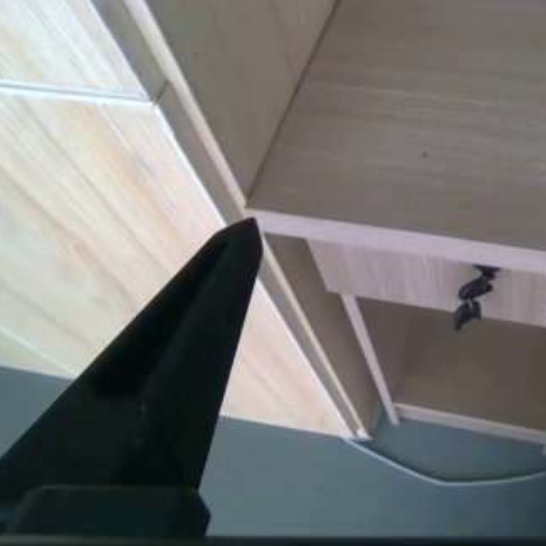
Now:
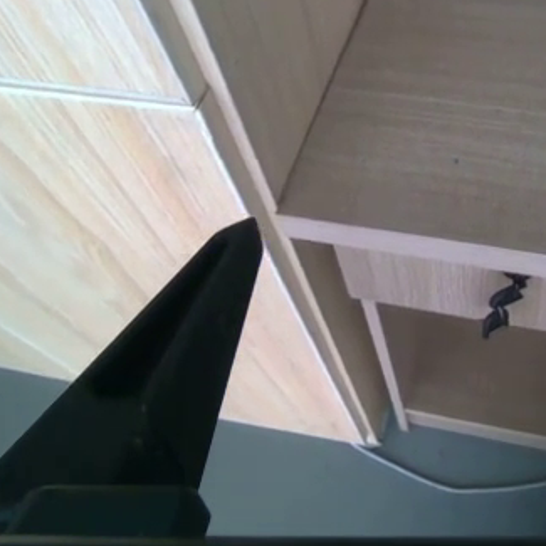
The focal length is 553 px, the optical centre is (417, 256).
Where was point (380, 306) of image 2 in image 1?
[359, 300]
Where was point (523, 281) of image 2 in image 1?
[492, 273]
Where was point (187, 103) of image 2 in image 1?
[145, 98]
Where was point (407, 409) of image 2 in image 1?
[396, 402]
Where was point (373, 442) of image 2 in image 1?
[364, 436]
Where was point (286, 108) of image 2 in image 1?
[254, 103]
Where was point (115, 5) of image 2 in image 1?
[66, 2]
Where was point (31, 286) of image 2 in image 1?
[13, 283]
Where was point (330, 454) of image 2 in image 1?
[321, 449]
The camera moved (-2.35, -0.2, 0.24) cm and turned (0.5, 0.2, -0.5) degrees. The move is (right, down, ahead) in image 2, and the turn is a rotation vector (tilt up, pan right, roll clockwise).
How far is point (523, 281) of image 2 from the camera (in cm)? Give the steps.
Match in image 1: (492, 273)
Lens distortion: small
Without the rotation = (492, 273) rotated by (-0.5, -0.2, 0.5) degrees = (490, 278)
Parallax in x = 490 - 523 = -33 px
Pixels from centre = 490 - 417 = 73 px
Depth = (focal length × move right - pixels from centre × move ahead) / parallax = (553 × (-2.35) - 73 × 0.24) / (-33) = (-1299.55 - 17.52) / (-33) = -1317.07 / (-33) = 39.9 cm
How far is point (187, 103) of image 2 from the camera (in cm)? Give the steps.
Match in image 1: (145, 98)
Lens distortion: small
Without the rotation = (145, 98) rotated by (-0.5, -0.2, 0.5) degrees = (145, 101)
Parallax in x = 145 - 187 = -42 px
Pixels from centre = 145 - 417 = -272 px
Depth = (focal length × move right - pixels from centre × move ahead) / parallax = (553 × (-2.35) - (-272) × 0.24) / (-42) = (-1299.55 - (-65.28)) / (-42) = -1234.27 / (-42) = 29.4 cm
